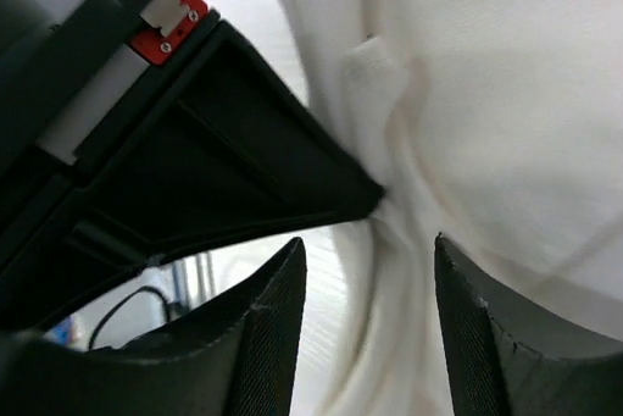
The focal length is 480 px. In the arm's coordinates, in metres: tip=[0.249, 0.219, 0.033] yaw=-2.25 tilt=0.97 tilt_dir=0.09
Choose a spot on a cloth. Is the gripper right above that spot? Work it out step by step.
Cloth: pixel (540, 64)
Where the gripper would land: (423, 233)
Error right in the picture ≈ 0.040 m
Error up in the picture ≈ 0.057 m
Picture right, in the arm's axes = (cos(yaw), sin(yaw)) = (cos(-2.25), sin(-2.25)) = (-0.628, -0.778)
Picture up, in the arm's axes = (-sin(yaw), cos(yaw)) = (0.778, -0.628)
Move = error right * picture right + error up * picture up = 0.040 * (-0.628, -0.778) + 0.057 * (0.778, -0.628) = (0.019, -0.067) m
Goal = tip + move = (0.249, 0.219) + (0.019, -0.067) = (0.268, 0.152) m
Length of the move = sqrt(0.019^2 + (-0.067)^2) = 0.070 m
Lined up (within 0.02 m)? 0.070 >= 0.02, so no
